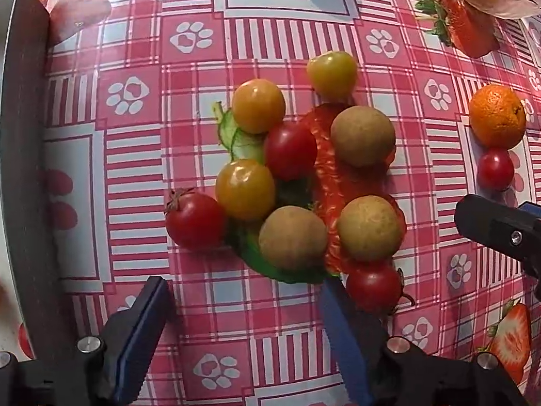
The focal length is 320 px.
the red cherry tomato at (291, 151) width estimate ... 2 cm
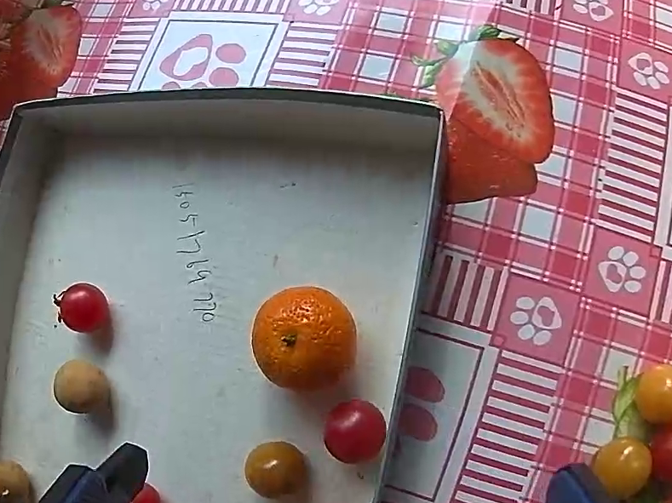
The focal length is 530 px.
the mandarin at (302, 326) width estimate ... 3 cm
